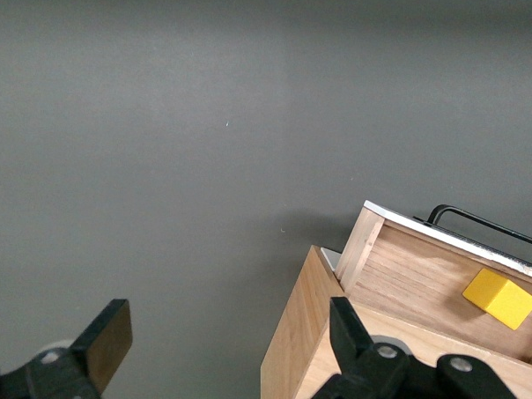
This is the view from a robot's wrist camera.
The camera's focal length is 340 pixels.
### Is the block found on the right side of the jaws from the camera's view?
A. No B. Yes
B

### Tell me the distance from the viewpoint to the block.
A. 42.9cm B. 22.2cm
A

